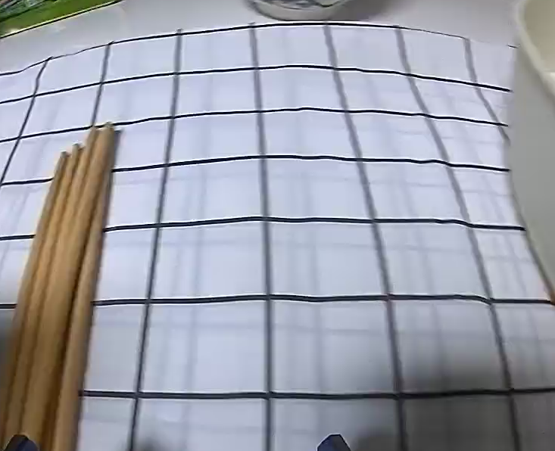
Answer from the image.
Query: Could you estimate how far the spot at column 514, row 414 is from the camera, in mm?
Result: It's about 151mm away.
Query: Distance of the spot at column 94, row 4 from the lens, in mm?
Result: 378mm from the camera.
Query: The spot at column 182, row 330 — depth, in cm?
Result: It's about 17.1cm away.
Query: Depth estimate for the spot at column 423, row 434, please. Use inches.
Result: Maybe 5.8in.
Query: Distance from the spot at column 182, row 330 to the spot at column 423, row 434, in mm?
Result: Estimated: 98mm.
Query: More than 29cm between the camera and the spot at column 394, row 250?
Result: Nope.
